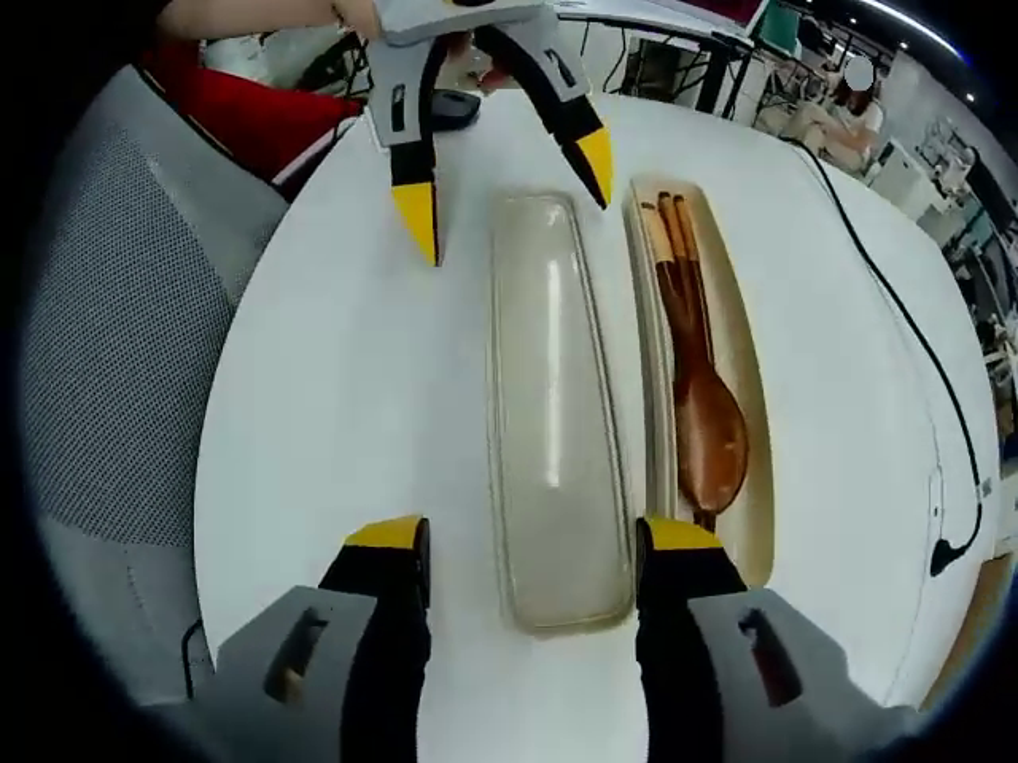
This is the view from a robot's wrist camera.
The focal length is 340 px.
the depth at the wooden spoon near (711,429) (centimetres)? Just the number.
12.4

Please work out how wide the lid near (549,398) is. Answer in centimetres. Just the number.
5.2

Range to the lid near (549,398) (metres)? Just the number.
0.147

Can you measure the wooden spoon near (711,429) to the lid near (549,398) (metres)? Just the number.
0.072

